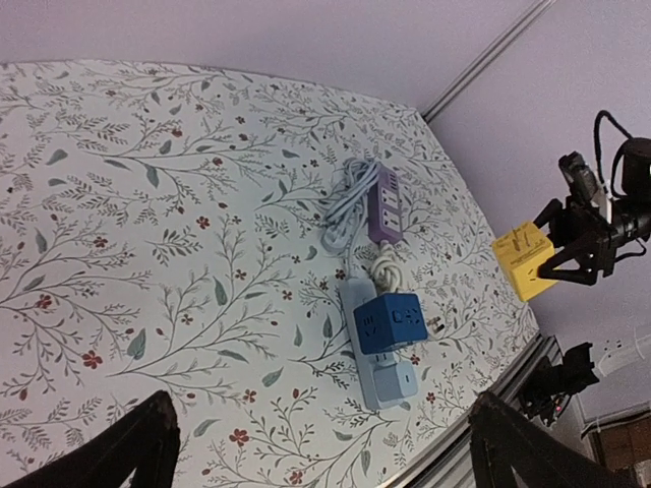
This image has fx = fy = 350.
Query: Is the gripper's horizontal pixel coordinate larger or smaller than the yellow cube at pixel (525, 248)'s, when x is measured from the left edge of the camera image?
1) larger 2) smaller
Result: 2
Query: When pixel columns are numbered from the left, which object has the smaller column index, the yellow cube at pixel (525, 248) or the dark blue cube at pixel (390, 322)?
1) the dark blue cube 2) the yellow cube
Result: 1
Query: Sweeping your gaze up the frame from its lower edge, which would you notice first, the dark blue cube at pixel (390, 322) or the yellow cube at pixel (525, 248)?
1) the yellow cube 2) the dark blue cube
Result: 2
